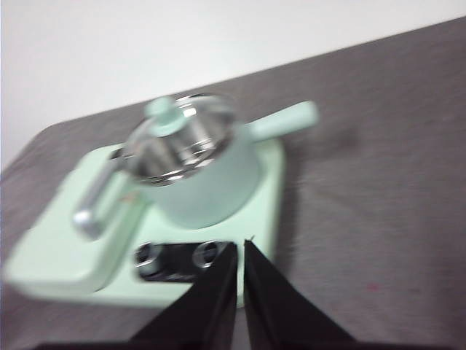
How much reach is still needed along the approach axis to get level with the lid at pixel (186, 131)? Around 0.274 meters.
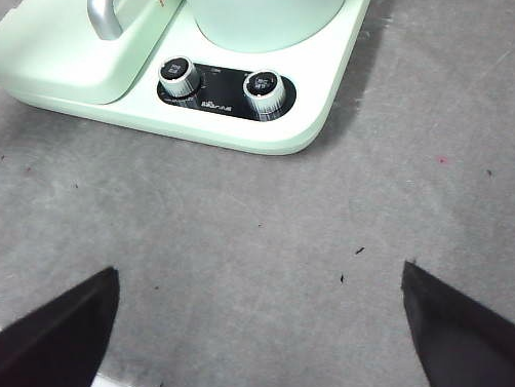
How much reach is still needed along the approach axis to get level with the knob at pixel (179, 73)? Around 0.307 meters.
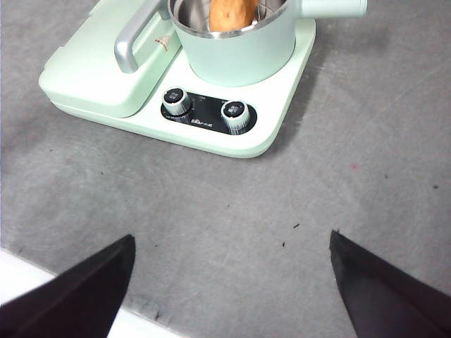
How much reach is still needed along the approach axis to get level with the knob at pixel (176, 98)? Around 0.307 meters.
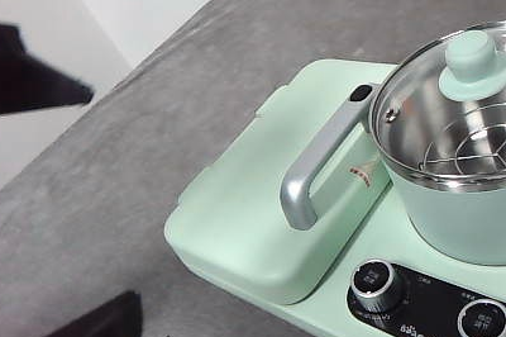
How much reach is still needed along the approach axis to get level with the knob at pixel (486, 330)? Around 0.183 meters.
